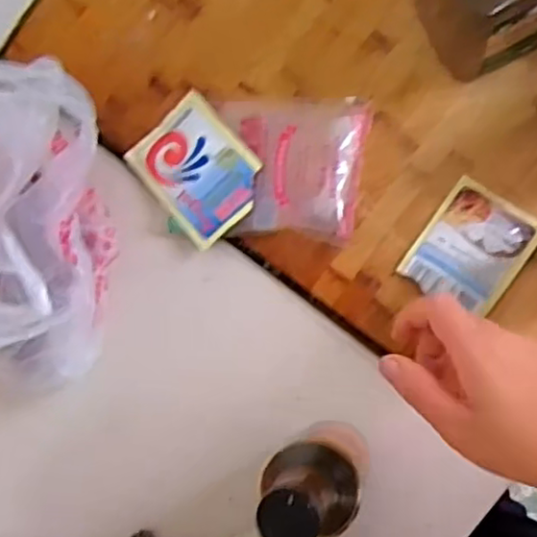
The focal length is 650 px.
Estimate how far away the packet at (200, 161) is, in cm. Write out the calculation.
Edges: (157, 125), (242, 219)
Actual span ≈ 11.1 cm
Span in pixels = √((242 − 157)² + (219 − 125)²) = 127 px
Depth = focal length × actual span ÷ span in pixels = 650 × 11.1 ÷ 127 = 56.8 cm
